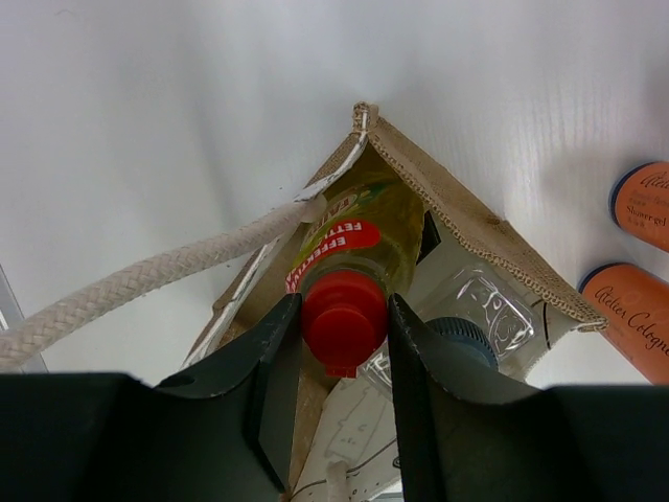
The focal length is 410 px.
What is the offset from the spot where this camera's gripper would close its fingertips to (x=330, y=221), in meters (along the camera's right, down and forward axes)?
(-0.005, -0.033, 0.031)

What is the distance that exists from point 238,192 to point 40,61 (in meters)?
0.18

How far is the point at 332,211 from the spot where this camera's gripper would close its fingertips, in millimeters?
55

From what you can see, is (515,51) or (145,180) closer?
(515,51)

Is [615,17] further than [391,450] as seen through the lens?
Yes

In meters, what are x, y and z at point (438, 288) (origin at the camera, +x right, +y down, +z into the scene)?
(0.042, 0.015, 0.173)

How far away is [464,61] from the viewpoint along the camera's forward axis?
0.933 ft

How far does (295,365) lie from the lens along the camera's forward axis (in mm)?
126

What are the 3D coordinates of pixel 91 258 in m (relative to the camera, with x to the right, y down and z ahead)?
(-0.224, 0.006, 0.366)

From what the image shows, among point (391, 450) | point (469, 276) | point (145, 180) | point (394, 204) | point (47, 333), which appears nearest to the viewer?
point (47, 333)

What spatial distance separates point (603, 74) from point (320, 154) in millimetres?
205

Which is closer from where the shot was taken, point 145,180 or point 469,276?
point 469,276

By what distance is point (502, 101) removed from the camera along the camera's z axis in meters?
0.29

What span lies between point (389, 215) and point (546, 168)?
0.18 m

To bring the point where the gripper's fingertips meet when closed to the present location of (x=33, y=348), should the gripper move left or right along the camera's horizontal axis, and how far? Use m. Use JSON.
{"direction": "left", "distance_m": 0.078}

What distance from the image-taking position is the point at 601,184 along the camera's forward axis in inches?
11.78

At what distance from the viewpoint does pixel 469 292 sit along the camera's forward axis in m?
0.17

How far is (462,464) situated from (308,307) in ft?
0.27

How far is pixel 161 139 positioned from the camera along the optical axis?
32.5cm

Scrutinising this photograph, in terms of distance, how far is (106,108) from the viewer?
12.67 inches

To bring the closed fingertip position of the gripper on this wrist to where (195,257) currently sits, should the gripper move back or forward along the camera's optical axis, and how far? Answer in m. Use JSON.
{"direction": "back", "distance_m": 0.021}

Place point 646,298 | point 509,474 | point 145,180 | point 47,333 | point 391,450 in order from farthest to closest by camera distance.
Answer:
point 145,180 → point 646,298 → point 391,450 → point 47,333 → point 509,474

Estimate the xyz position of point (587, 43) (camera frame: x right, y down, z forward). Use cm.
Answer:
(16.8, -14.1, 27.3)

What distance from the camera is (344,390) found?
32.8 centimetres

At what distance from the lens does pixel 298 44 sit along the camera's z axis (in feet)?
0.96

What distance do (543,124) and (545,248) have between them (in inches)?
3.69
